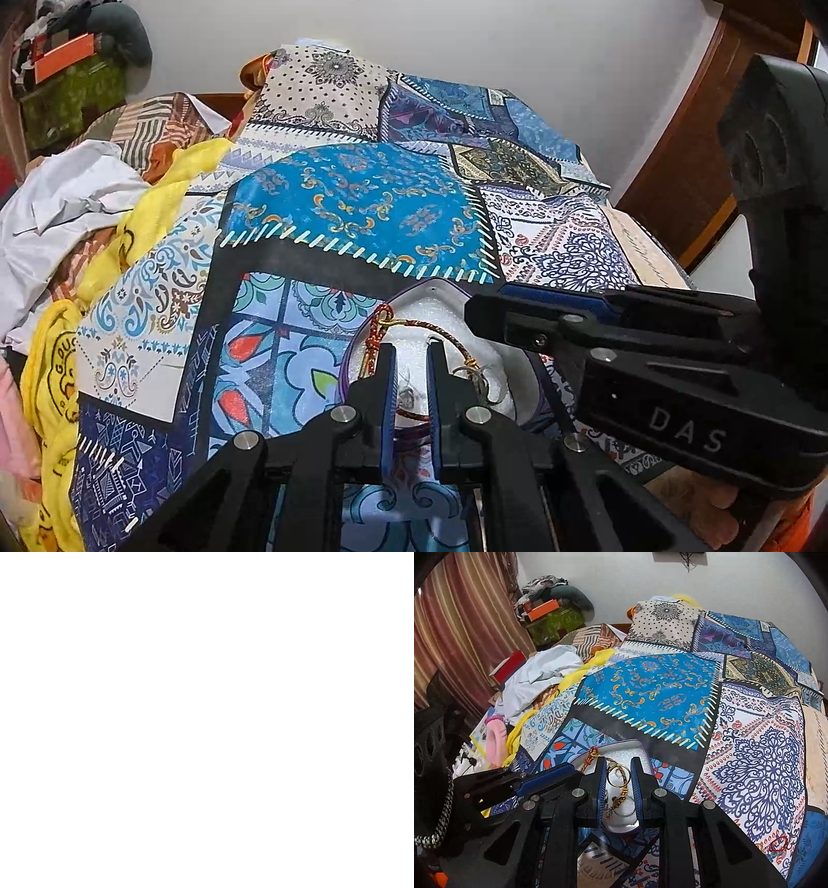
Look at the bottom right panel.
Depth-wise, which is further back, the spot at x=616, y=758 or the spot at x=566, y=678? spot at x=566, y=678
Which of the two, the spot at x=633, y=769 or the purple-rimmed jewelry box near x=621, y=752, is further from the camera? purple-rimmed jewelry box near x=621, y=752
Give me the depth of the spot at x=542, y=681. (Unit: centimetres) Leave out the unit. 59.5
